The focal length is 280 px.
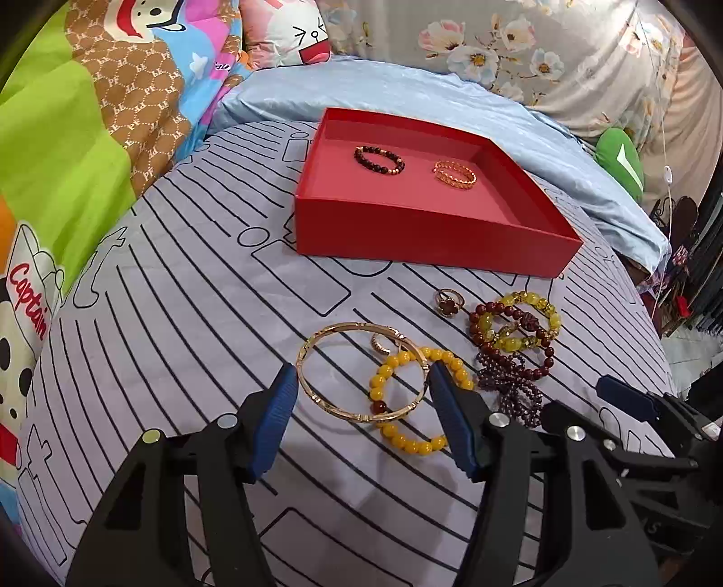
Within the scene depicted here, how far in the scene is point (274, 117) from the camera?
385mm

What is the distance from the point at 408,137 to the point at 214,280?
31.2cm

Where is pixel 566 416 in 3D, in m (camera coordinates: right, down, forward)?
(0.103, 0.062, 0.101)

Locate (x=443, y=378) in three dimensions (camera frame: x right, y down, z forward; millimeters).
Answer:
(32, 33, 101)

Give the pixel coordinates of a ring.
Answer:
(448, 303)

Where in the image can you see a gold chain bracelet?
(454,174)

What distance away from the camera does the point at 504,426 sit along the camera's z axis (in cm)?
6.8

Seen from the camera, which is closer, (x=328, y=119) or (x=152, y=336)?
(x=152, y=336)

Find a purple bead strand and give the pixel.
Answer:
[511, 389]

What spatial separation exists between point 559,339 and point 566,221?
0.112 metres

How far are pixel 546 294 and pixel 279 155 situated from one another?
1.065 feet

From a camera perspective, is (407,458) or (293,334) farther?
(293,334)

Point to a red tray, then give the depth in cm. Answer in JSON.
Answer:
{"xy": [434, 246], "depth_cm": 19.0}

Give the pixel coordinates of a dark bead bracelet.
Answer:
[378,160]

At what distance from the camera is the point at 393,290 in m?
0.189

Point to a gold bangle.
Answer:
[316, 357]

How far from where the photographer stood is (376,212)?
166 millimetres

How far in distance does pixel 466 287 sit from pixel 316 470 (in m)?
0.161

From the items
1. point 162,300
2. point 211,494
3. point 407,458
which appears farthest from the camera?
point 162,300

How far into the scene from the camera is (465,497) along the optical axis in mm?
111

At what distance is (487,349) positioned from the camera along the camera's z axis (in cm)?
16.7

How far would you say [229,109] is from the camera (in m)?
0.365

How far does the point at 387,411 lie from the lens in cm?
13.9
